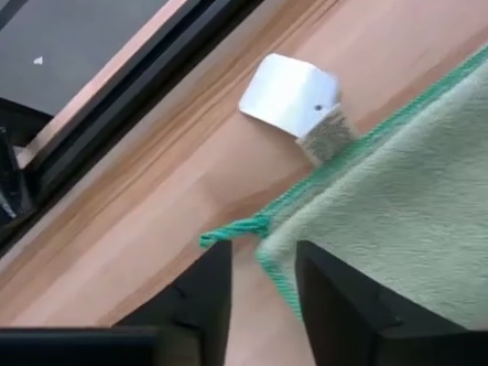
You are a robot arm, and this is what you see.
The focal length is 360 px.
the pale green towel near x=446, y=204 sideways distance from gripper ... 8.2 centimetres to the right
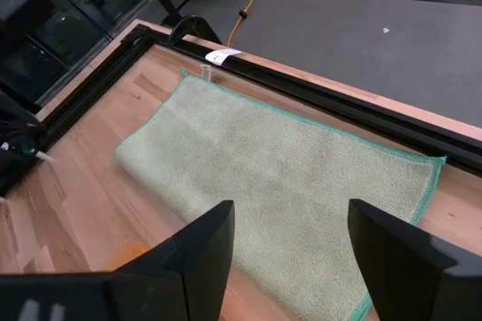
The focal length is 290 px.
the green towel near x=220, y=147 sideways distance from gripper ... 6.9 centimetres to the left
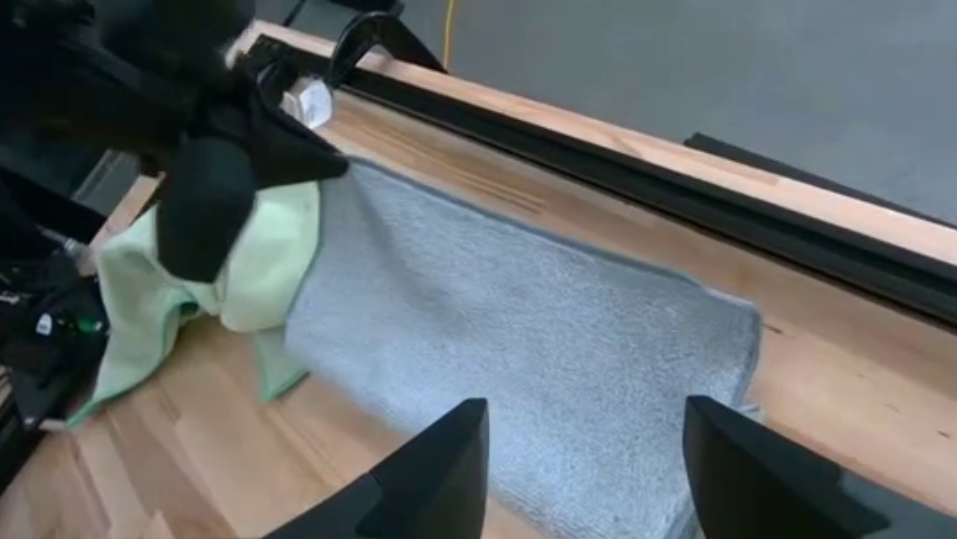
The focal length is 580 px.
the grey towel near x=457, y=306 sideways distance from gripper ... 5.8 centimetres to the left
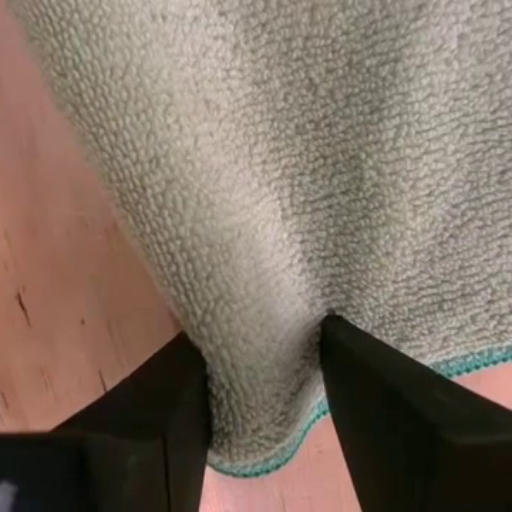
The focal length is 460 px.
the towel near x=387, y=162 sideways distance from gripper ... 2.3 centimetres to the right
